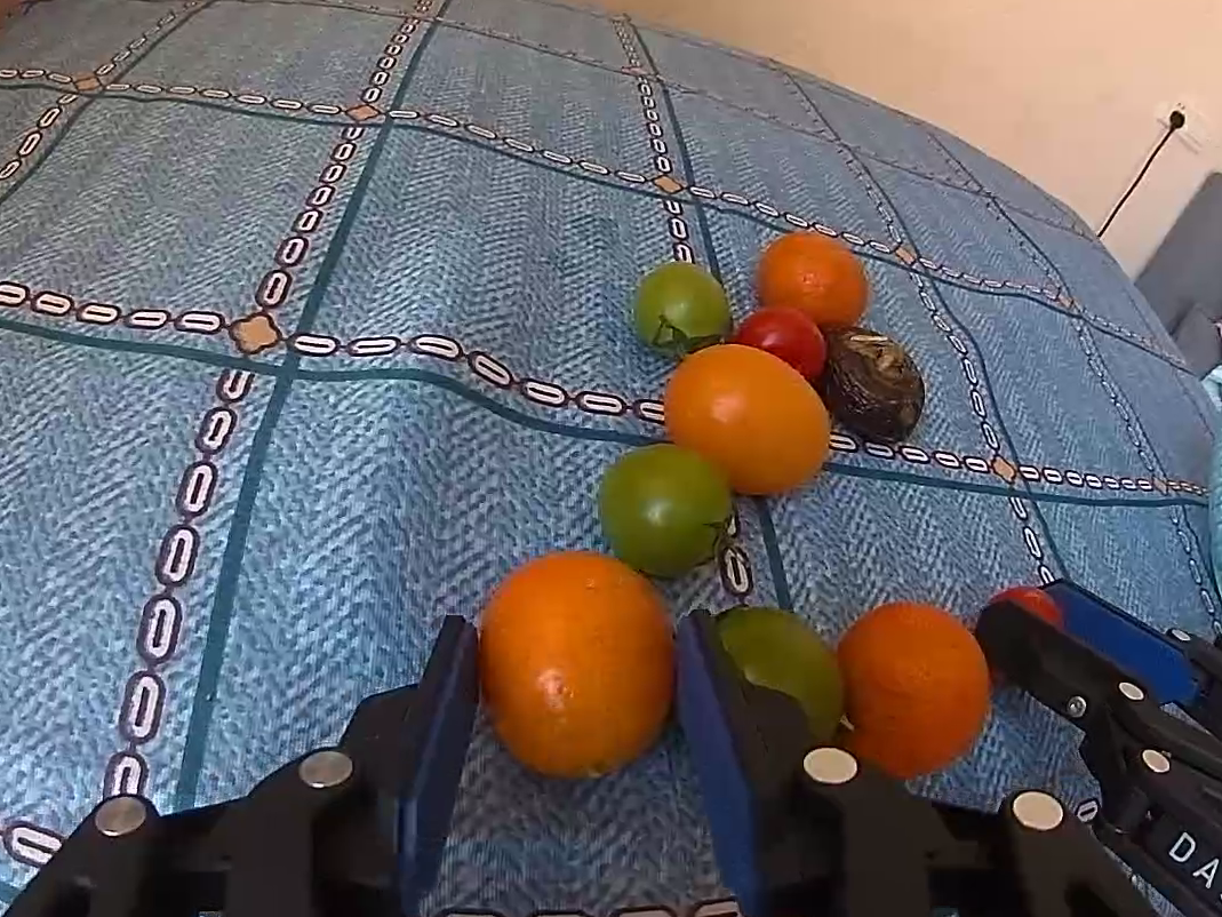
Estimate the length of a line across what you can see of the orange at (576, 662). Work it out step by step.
Real span ≈ 4.0 cm
Edges: (576, 551), (576, 779)
Apparent span = 779 - 551 = 228 px
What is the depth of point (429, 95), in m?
0.263
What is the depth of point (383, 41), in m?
0.287
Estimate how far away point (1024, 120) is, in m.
1.017
